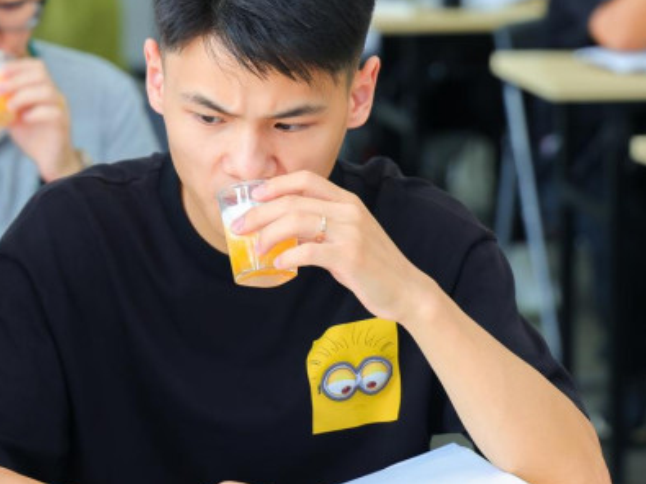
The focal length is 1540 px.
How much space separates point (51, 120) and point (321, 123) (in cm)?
89

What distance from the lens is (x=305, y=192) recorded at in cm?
133

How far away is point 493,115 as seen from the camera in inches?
205

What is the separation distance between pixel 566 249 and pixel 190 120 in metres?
2.53

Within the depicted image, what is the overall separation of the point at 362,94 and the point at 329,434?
34 centimetres

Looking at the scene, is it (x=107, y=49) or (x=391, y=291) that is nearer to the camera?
(x=391, y=291)

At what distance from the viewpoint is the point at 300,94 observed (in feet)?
4.63

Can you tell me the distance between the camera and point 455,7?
528 cm

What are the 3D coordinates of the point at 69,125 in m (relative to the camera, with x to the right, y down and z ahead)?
(-0.38, -0.17, 2.29)

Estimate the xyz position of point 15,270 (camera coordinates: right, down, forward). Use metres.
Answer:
(-0.30, 0.03, 1.50)

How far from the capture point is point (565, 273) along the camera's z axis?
12.5 feet

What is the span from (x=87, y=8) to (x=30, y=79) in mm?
2802

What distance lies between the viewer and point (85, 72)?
246 centimetres

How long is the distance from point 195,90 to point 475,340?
34 centimetres

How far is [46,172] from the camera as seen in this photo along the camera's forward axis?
2253 mm

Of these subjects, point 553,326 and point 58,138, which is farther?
point 553,326

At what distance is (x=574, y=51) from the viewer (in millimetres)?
4259

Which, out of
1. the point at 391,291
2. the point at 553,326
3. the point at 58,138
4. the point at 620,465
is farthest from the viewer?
the point at 553,326

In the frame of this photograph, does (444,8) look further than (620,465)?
Yes

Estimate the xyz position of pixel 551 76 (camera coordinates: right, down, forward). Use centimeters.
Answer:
(55, -40, 370)

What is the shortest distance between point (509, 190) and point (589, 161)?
0.99m

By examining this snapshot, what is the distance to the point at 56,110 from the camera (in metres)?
2.24

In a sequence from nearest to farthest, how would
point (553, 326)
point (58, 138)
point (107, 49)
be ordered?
point (58, 138) < point (553, 326) < point (107, 49)
